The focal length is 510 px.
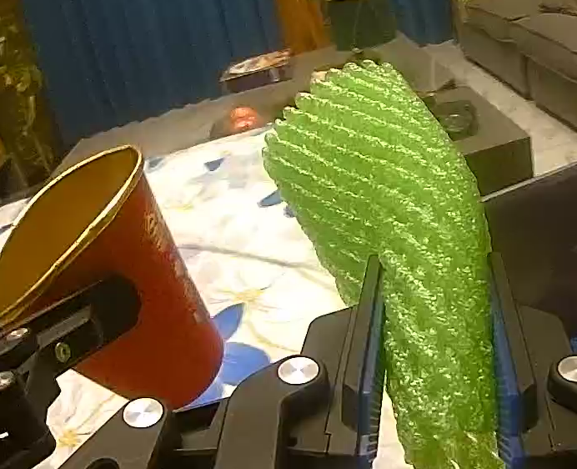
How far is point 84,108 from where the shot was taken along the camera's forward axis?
337.9cm

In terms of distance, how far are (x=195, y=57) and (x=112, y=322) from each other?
3.341m

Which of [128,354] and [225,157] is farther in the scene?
[225,157]

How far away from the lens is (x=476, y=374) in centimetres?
9.1

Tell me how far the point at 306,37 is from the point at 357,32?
2.031 m

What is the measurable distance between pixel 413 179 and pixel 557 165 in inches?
64.99

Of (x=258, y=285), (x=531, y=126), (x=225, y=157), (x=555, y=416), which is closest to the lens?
(x=555, y=416)

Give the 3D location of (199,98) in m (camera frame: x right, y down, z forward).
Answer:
(-0.621, -0.874, 3.360)

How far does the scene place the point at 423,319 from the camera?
9.9 cm

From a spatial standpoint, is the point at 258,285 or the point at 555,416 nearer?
the point at 555,416

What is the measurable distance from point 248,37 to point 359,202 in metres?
3.296

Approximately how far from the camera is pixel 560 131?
1681mm

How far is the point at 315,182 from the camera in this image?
0.413 ft

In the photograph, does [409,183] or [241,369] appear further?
[241,369]

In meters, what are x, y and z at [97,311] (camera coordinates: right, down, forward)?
(-0.053, 0.022, 0.134)

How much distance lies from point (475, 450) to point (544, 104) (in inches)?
80.12

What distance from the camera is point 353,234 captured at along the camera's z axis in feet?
0.378

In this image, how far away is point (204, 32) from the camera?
3.140 m

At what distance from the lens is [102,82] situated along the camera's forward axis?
10.792ft

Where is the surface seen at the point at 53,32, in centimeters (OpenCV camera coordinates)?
(-169.4, -124.9, 310.1)

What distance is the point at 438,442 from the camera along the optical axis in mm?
89

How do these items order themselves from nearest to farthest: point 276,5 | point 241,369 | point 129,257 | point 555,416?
point 555,416 < point 129,257 < point 241,369 < point 276,5

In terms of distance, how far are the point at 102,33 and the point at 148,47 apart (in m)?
0.347
